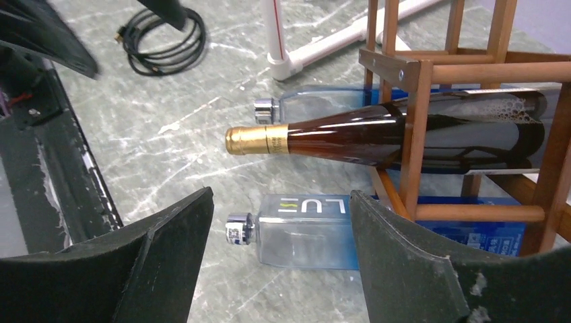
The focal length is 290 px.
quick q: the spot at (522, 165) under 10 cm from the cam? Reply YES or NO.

NO

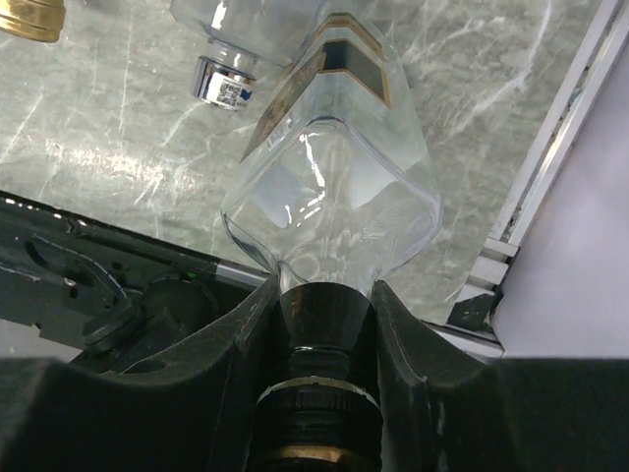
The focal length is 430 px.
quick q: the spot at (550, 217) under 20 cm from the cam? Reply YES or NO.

NO

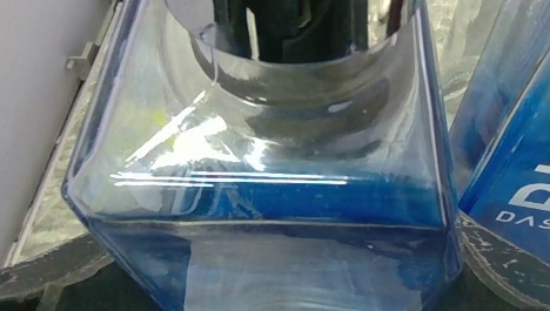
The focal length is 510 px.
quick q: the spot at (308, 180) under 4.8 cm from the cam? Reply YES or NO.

NO

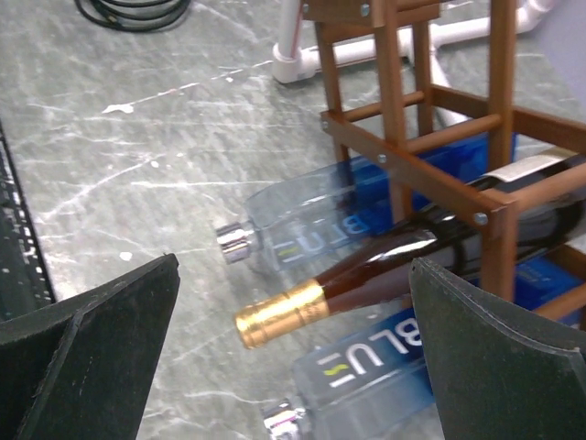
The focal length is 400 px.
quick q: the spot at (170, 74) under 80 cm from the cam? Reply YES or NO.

YES

